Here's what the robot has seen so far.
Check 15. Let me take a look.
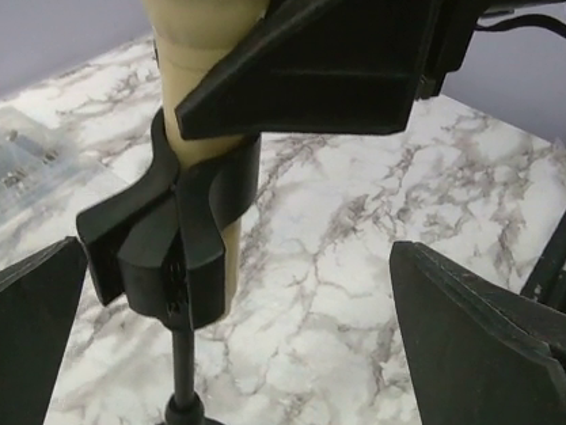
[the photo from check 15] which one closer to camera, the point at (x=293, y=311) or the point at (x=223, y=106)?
the point at (x=223, y=106)
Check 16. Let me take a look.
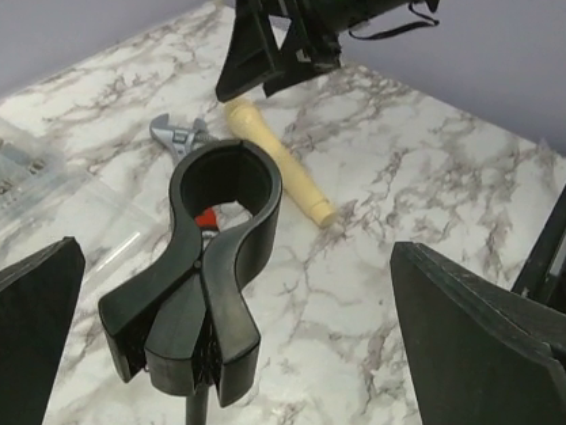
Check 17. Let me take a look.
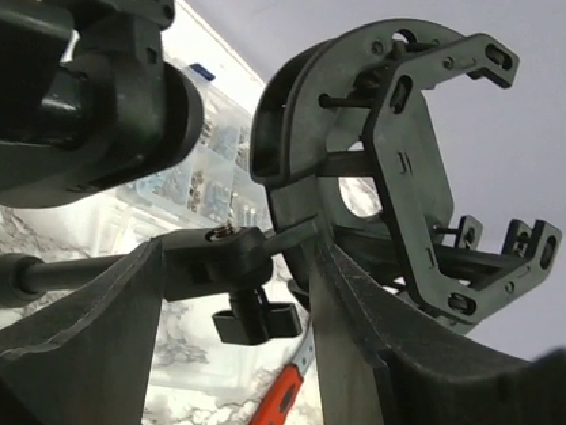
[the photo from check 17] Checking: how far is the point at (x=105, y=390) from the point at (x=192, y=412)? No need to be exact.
about 42 centimeters
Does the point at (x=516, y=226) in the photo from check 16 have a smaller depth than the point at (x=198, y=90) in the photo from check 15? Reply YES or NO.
NO
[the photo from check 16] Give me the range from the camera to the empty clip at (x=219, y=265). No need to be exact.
about 18 centimeters
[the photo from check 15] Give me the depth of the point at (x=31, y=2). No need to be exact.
about 72 centimeters
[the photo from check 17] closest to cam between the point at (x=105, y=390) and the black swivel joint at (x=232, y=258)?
the point at (x=105, y=390)
